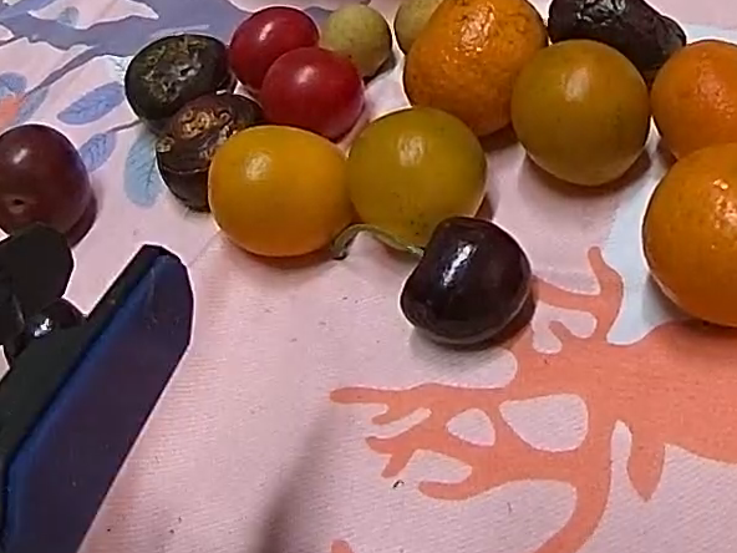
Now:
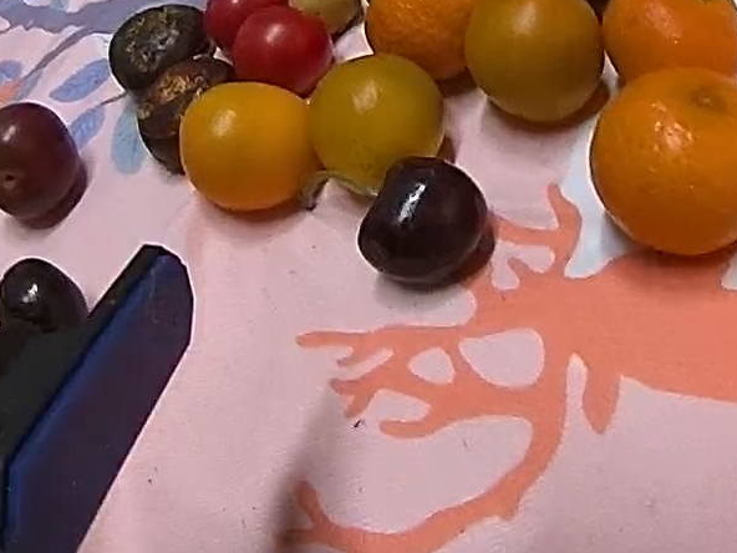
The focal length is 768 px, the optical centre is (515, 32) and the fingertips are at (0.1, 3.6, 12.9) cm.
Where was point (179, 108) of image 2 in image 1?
[205, 147]
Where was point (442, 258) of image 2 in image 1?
[485, 320]
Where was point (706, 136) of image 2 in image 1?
out of view
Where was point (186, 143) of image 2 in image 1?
[215, 185]
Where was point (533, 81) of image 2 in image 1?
[583, 147]
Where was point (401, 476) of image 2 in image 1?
[443, 538]
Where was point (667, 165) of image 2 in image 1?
[727, 242]
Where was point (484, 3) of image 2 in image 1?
[533, 63]
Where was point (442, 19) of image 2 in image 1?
[489, 76]
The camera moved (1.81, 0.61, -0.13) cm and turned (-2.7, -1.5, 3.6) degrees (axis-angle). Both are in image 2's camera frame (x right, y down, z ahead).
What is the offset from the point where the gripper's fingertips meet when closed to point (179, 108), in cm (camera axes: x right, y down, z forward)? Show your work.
In image 1: (205, 147)
Lens distortion: significant, but it mostly cancels in the depth
Corrected for the turn = (205, 147) rotated by (2.7, 1.5, -3.6) degrees = (237, 128)
Disparity in x = 237 - 179 = 58 px
Pixels from centre = 237 - 515 = -278 px
Depth = (focal length * move right - pixels from centre * move ahead) / disparity = (768 * 1.81 - (-278) * (-0.13)) / 58 = (1390.08 - 36.14) / 58 = 1353.94 / 58 = 23.3 cm
Right of the camera: about -11.0 cm
Down from the camera: about 2.5 cm
Offset = (right, down, depth) - fingertips = (-11.0, 2.5, 23.3) - (0.1, 3.6, 12.9) = (-11.1, -1.1, 10.4) cm
Between the fingers? no
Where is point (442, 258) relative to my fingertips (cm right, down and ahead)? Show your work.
In image 1: (485, 320)
Lens distortion: small
Corrected for the turn = (485, 320) rotated by (2.7, 1.5, -3.6) degrees = (522, 280)
Disparity in x = 522 - 442 = 80 px
Pixels from centre = 522 - 515 = 7 px
Depth = (focal length * move right - pixels from centre * move ahead) / disparity = (768 * 1.81 - 7 * (-0.13)) / 80 = (1390.08 - (-0.91)) / 80 = 1390.99 / 80 = 17.4 cm
Right of the camera: about -1.7 cm
Down from the camera: about 5.3 cm
Offset = (right, down, depth) - fingertips = (-1.7, 5.3, 17.4) - (0.1, 3.6, 12.9) = (-1.8, 1.7, 4.5) cm
Between the fingers? no
